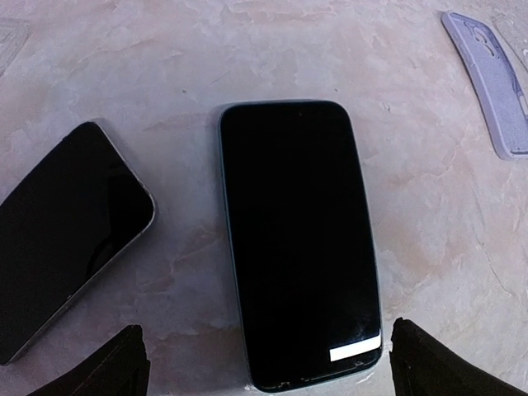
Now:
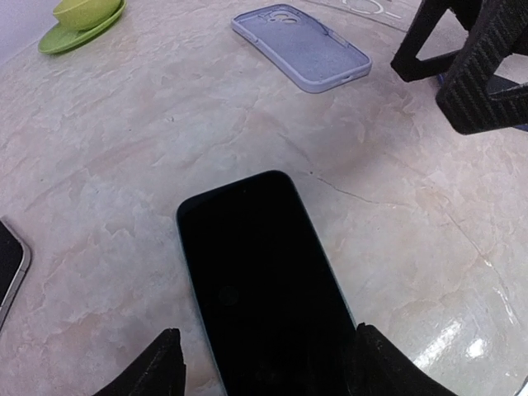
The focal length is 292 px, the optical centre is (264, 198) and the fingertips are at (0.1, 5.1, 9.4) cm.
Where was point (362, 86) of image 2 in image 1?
[526, 169]
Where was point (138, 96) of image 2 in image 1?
[344, 45]
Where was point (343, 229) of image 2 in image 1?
[483, 304]
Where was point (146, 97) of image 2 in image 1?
[355, 55]
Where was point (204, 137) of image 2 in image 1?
[418, 155]
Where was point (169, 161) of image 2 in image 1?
[382, 166]
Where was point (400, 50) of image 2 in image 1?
out of view
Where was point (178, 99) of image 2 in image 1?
[394, 84]
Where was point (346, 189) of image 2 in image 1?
[495, 270]
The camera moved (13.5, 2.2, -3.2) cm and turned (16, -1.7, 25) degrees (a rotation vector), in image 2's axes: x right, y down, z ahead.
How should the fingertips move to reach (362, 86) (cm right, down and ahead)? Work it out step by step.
In image 1: (526, 169)
Lens distortion: too large to triangulate
Depth by eye ≈ 22.3 cm
Right of the camera ≈ 8.2 cm
Down from the camera ≈ -9.4 cm
Offset = (right, down, depth) - fingertips = (8.2, -9.4, 22.3) - (0.1, 5.1, 9.4) = (8.1, -14.5, 12.9) cm
Between the fingers? no
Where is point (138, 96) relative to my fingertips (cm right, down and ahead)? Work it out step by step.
In image 1: (344, 45)
Lens distortion: too large to triangulate
Depth by eye ≈ 23.3 cm
Right of the camera ≈ -11.3 cm
Down from the camera ≈ -9.1 cm
Offset = (right, down, depth) - fingertips = (-11.3, -9.1, 23.3) - (0.1, 5.1, 9.4) = (-11.4, -14.2, 13.9) cm
Between the fingers? no
